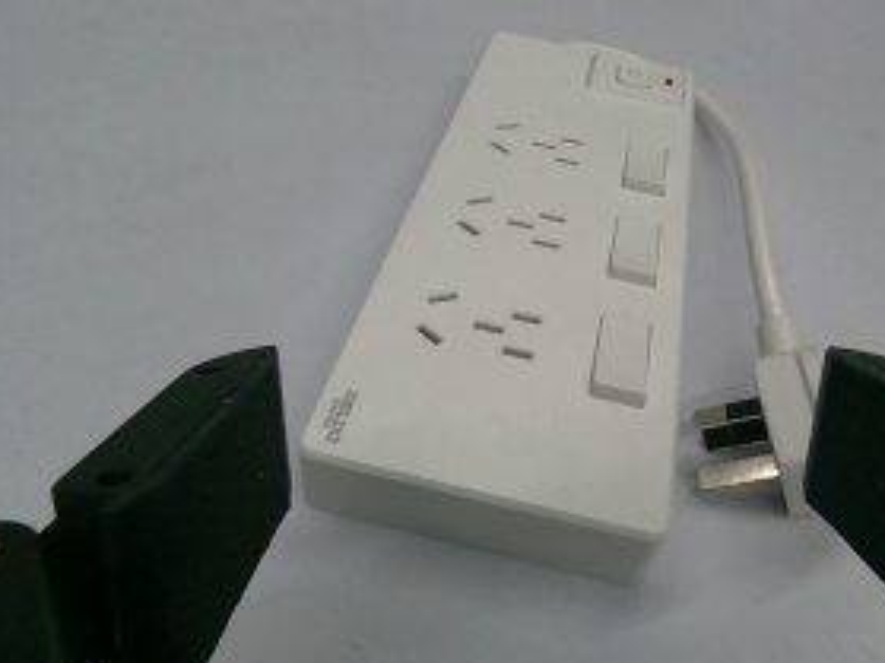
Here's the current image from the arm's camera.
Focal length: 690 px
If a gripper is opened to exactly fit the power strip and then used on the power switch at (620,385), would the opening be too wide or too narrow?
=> Too wide
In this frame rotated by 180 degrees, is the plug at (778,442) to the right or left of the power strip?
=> Left
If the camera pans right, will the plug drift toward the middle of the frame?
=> Yes
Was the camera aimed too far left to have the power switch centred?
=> Yes
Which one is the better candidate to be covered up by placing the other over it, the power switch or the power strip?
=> The power switch
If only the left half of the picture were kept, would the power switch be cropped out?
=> Yes
